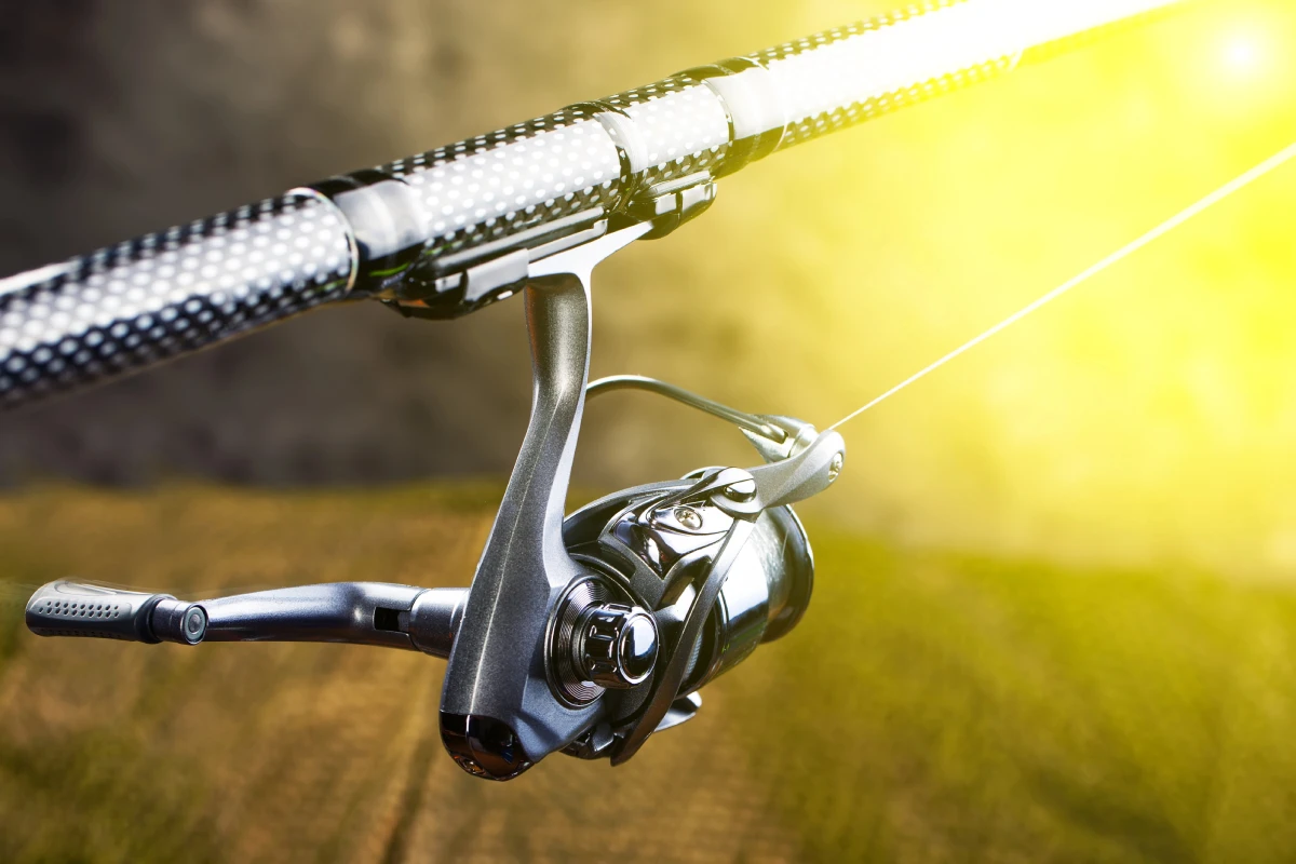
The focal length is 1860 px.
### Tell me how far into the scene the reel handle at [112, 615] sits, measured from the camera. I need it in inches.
15.7 in

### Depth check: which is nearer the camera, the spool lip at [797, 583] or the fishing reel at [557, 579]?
the fishing reel

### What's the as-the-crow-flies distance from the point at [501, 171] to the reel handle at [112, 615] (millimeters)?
151 mm

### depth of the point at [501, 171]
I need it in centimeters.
31.0 cm

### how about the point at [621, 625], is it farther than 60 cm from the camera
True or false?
false

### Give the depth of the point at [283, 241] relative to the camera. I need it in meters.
0.283 m

